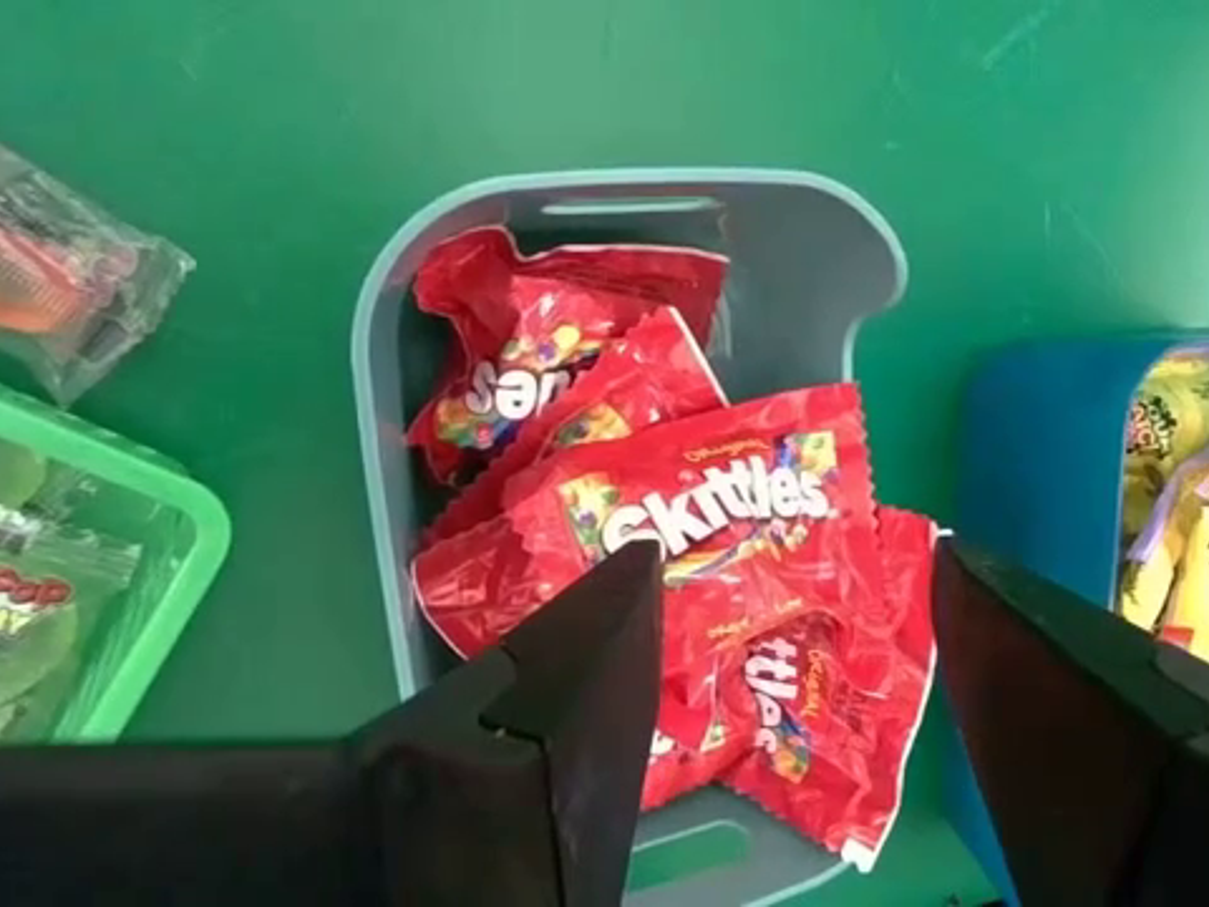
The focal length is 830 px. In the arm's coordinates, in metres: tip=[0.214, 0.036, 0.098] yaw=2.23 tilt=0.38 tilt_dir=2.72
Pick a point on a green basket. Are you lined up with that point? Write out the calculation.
Green basket: at (112, 684)
Where the gripper would land: (671, 493)
Gap right in the image ≈ -0.094 m
Gap up in the image ≈ -0.021 m
Image right, in the arm's axes = (cos(yaw), sin(yaw)) = (cos(2.23), sin(2.23)) = (-0.612, 0.790)
Image up, in the arm's axes = (-sin(yaw), cos(yaw)) = (-0.790, -0.612)
Move = gap right * image right + gap up * image up = -0.094 * (-0.612, 0.790) + (-0.021) * (-0.790, -0.612) = (0.074, -0.061) m
Target = tip + move = (0.214, 0.036) + (0.074, -0.061) = (0.288, -0.025) m
Distance to move = sqrt(0.074^2 + (-0.061)^2) = 0.096 m
Lined up (within 0.02 m)? 0.096 >= 0.02, so no
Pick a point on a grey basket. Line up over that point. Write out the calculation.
Grey basket: at (807, 240)
Where the gripper would land: (671, 493)
Gap right in the image ≈ 0.034 m
Gap up in the image ≈ 0.051 m
Image right, in the arm's axes = (cos(yaw), sin(yaw)) = (cos(2.23), sin(2.23)) = (-0.612, 0.790)
Image up, in the arm's axes = (-sin(yaw), cos(yaw)) = (-0.790, -0.612)
Move = gap right * image right + gap up * image up = 0.034 * (-0.612, 0.790) + 0.051 * (-0.790, -0.612) = (-0.061, -0.004) m
Target = tip + move = (0.214, 0.036) + (-0.061, -0.004) = (0.153, 0.032) m
Distance to move = sqrt((-0.061)^2 + (-0.004)^2) = 0.061 m
Lined up already (within 0.02 m)? 0.061 >= 0.02, so no
